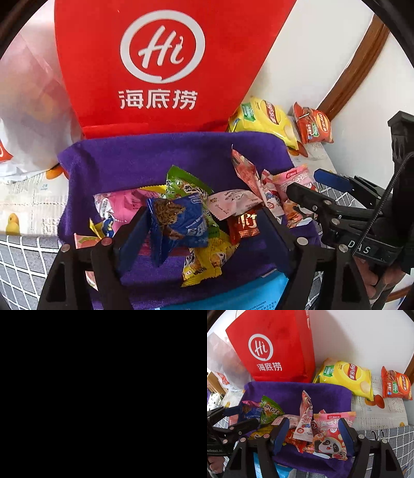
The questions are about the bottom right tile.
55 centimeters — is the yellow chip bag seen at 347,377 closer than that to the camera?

Yes.

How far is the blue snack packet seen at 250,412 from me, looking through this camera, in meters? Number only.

0.159

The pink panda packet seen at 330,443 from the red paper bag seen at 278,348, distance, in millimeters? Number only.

211

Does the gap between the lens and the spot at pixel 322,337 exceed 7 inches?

Yes.

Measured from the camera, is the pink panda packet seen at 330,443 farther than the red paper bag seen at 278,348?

No.

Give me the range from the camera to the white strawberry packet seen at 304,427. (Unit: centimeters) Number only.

15.9

